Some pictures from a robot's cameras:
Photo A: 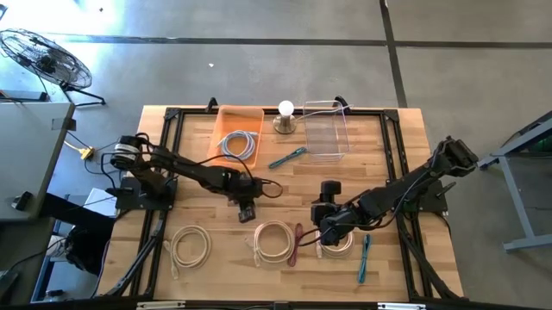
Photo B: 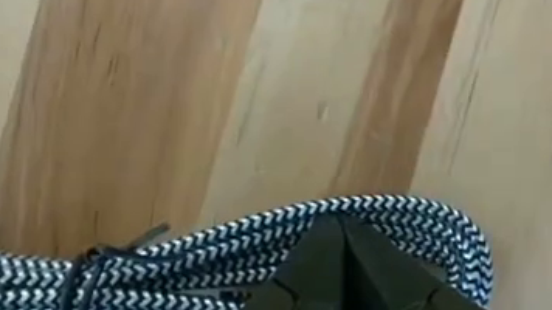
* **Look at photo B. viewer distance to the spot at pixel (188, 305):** 102 millimeters
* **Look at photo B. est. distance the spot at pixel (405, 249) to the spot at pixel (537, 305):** 40 millimeters
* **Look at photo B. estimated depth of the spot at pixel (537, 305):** 117 millimeters
